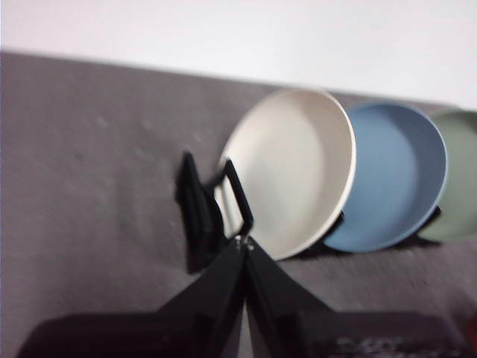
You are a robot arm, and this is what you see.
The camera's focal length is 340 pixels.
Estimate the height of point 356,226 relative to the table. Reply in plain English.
Relative to the table, the height of point 356,226 is 5.5 centimetres.
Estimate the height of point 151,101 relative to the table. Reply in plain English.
Measured up from the table, point 151,101 is at 0.0 centimetres.
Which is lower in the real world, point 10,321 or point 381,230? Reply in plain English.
The one that's lower is point 10,321.
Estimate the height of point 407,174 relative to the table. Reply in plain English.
Relative to the table, the height of point 407,174 is 13.2 centimetres.
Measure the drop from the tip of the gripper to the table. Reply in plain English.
The fingertips are 23.4 centimetres off the table.
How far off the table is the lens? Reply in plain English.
The lens's height over the table is 33.7 centimetres.
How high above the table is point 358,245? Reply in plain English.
Relative to the table, the height of point 358,245 is 5.4 centimetres.
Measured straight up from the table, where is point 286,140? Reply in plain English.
Point 286,140 is 11.5 centimetres above the table.
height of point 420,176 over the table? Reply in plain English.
Relative to the table, the height of point 420,176 is 14.2 centimetres.
